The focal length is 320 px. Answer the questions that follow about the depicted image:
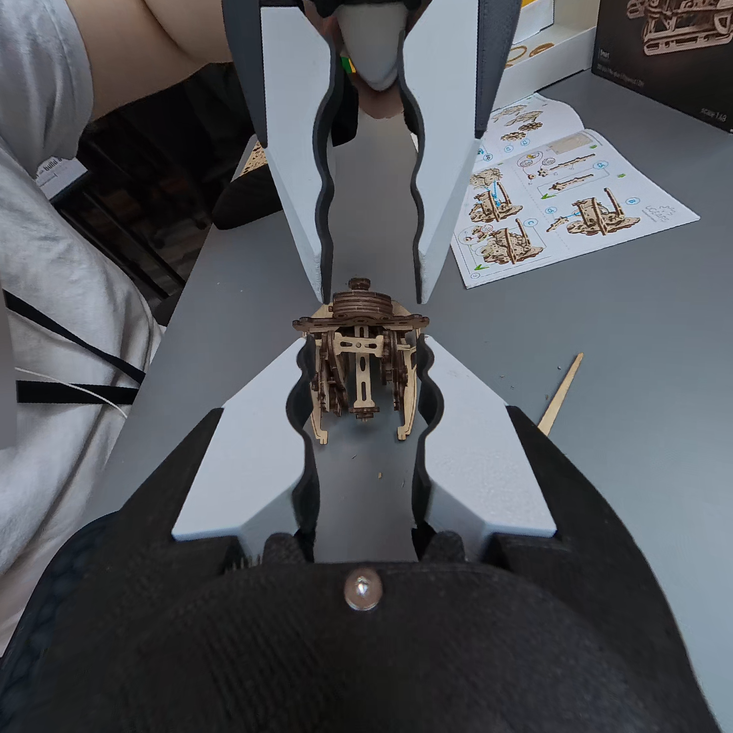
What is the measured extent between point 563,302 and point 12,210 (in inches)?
15.86

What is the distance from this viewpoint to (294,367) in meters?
0.109

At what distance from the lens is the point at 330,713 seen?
3.9cm

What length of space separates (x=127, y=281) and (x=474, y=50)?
387 mm

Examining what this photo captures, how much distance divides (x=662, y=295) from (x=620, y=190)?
10.6 cm

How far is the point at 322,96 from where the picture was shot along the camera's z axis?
116 millimetres

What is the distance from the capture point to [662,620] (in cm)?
5.0

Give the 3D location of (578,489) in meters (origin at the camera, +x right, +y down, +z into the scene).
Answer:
(0.046, 0.026, 0.070)

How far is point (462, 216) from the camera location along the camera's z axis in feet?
0.914

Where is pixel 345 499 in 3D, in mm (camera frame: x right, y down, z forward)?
(-12, 73, 178)

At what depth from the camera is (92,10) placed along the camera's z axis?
0.813 feet

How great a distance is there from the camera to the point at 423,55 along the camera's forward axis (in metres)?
0.108

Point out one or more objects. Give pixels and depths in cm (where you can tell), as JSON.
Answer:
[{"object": "open instruction sheet", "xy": [566, 196], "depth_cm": 24.8}, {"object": "white tray", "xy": [541, 51]}, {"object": "dark kit box", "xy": [670, 42], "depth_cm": 24.5}, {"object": "model", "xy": [360, 354], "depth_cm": 18.2}]

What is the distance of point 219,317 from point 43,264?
0.431 ft

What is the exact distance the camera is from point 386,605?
4.9cm

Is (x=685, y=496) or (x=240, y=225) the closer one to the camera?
(x=685, y=496)

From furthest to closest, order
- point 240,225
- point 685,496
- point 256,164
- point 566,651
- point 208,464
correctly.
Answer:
point 256,164
point 240,225
point 685,496
point 208,464
point 566,651

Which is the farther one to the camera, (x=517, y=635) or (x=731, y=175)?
(x=731, y=175)
